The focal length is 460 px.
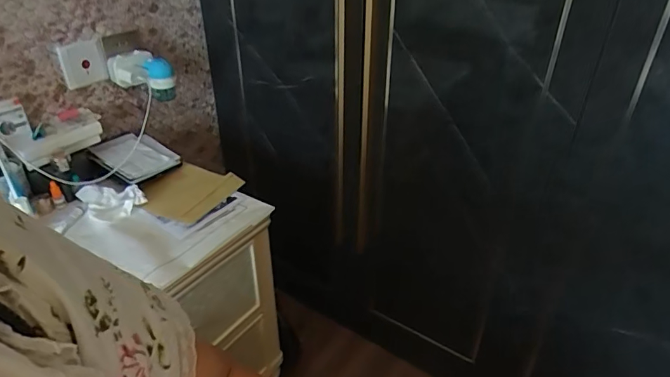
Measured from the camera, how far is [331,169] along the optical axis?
4.007 feet

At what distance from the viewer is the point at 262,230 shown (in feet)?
2.879

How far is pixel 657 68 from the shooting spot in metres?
0.711

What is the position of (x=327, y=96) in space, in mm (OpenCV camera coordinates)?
(-18, -208, 1047)

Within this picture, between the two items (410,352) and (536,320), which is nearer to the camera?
(536,320)

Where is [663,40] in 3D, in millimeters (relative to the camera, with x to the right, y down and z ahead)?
(486, -218, 687)

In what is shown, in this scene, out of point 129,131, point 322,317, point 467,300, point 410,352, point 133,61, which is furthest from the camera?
point 322,317

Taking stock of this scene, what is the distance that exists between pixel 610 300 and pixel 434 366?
534 millimetres

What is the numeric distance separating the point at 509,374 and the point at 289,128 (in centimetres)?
81.2

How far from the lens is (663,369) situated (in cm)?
89.6

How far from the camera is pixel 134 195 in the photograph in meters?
0.872

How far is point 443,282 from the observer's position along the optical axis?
1224 millimetres

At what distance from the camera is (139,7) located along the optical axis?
99.0cm

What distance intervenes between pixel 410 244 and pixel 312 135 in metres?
0.401

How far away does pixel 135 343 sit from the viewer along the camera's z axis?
0.256 metres

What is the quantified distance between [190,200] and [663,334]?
934 millimetres

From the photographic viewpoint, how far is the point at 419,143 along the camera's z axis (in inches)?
41.77

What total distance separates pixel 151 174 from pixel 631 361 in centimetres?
102.1

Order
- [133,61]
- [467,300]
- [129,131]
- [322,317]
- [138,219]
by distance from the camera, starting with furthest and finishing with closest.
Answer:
[322,317] → [467,300] → [129,131] → [133,61] → [138,219]

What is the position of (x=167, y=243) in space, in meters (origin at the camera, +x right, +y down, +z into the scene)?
(-0.300, 0.098, 0.830)

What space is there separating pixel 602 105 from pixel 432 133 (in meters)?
0.330

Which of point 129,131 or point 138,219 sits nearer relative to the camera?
point 138,219
